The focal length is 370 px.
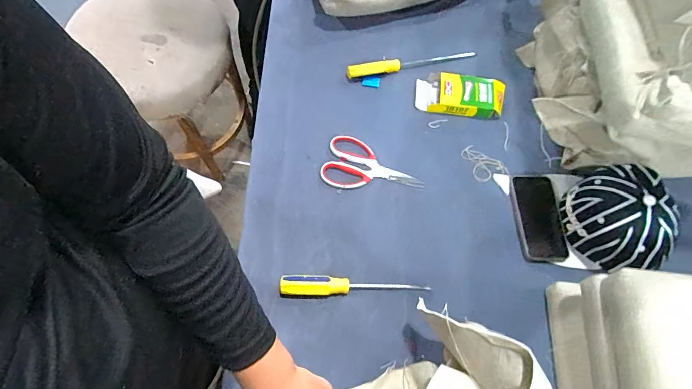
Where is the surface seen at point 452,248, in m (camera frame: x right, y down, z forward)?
(0.190, 0.095, 0.665)

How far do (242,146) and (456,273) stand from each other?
117.5 cm

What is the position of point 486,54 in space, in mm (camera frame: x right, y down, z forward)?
(314, -314, 837)

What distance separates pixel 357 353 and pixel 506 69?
662mm

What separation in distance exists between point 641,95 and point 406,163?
36.5 cm

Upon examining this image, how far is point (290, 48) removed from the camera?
2.867 ft

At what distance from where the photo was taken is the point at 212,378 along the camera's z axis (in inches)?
24.71

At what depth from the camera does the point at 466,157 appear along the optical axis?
2.388ft

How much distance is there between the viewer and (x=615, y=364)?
1.483 ft

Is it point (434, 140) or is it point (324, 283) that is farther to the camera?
point (434, 140)

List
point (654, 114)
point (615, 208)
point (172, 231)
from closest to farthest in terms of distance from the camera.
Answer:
point (172, 231) < point (654, 114) < point (615, 208)

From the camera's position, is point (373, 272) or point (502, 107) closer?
point (373, 272)

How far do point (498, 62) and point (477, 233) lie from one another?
407 millimetres

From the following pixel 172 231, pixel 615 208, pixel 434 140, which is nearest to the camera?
pixel 172 231

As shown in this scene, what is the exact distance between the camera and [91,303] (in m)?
0.305

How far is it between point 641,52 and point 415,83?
1.287ft

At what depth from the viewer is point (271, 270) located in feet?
2.021

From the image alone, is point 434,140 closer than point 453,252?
No

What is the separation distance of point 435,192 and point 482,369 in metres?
0.343

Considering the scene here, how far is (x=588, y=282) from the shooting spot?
20.52 inches

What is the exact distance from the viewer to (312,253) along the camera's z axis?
642mm

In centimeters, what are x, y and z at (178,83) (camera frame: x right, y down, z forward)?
(-47.1, -31.2, 105.1)

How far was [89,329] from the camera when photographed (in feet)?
0.970
